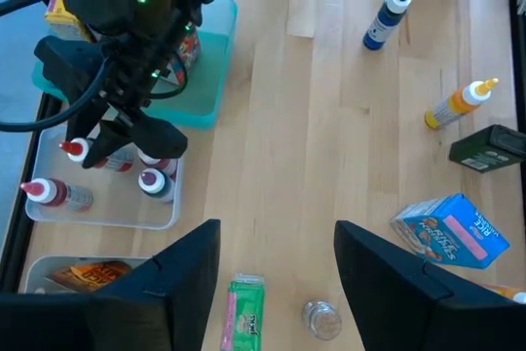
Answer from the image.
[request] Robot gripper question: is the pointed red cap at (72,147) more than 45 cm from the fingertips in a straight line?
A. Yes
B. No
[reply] B
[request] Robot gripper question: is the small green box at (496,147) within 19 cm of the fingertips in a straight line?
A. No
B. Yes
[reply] A
